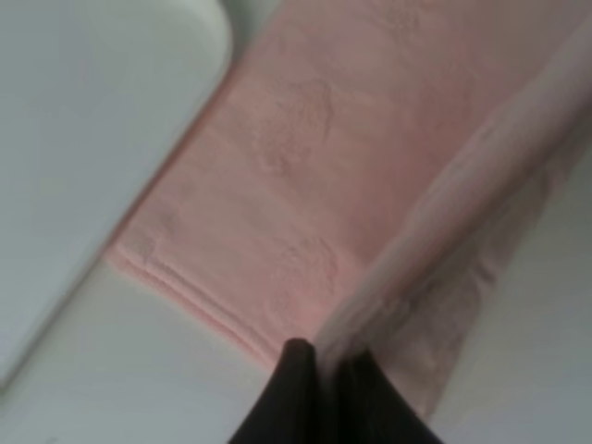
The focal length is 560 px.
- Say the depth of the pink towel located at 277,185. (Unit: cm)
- 22.5 cm
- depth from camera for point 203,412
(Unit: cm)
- 20.7 cm
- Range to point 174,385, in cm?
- 20.9 cm
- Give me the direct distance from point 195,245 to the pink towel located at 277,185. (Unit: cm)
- 4.0 cm
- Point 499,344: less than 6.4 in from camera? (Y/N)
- N
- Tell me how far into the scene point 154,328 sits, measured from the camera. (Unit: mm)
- 214 mm
